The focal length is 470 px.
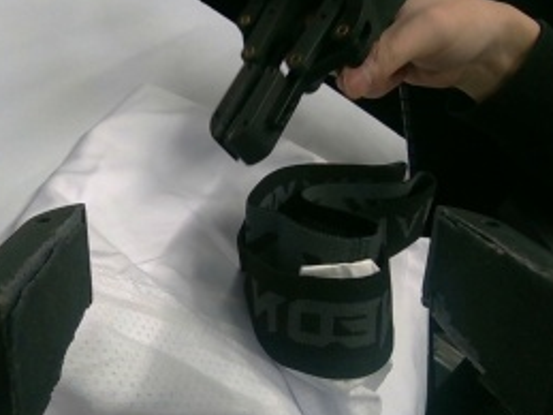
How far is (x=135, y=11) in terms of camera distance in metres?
0.348

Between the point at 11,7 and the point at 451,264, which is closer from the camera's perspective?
the point at 451,264

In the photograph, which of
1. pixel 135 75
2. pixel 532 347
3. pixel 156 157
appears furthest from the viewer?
pixel 135 75

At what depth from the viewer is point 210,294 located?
0.656 ft

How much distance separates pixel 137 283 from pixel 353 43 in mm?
135

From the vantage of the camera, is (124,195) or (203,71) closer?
(124,195)

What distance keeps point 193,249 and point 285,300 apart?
7.2 cm

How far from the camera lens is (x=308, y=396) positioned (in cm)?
16.5

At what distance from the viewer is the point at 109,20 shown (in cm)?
31.6

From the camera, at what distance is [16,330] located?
0.198 feet

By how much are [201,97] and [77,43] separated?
0.086m

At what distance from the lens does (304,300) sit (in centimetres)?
15.1

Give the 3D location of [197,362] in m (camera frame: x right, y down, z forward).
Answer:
(-0.024, 0.046, 0.137)

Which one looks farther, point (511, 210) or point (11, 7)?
point (511, 210)

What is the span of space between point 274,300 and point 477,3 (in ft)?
0.694

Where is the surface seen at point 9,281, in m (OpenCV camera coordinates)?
(-0.038, 0.010, 0.061)

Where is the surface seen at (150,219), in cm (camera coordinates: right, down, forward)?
(-5.9, 0.5, 20.9)

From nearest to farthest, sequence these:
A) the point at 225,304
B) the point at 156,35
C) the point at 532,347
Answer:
the point at 532,347, the point at 225,304, the point at 156,35

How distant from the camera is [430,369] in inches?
9.80

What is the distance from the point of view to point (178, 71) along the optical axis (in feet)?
1.052

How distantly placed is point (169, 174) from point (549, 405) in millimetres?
196

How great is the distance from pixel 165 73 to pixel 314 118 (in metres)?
0.136

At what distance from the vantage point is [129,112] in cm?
25.4
